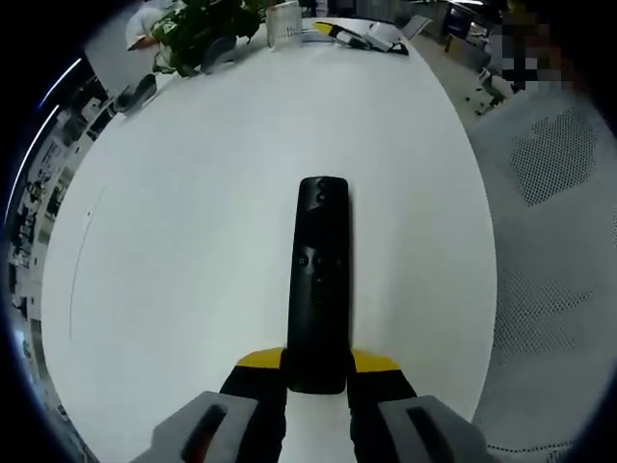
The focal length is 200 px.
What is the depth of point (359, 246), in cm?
14.3
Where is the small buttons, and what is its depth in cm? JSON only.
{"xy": [318, 260], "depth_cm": 11.7}
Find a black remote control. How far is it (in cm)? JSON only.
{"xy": [320, 280], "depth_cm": 11.5}
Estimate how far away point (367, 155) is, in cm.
17.1
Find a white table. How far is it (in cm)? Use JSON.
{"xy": [174, 251], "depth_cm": 14.8}
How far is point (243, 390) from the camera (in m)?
0.061
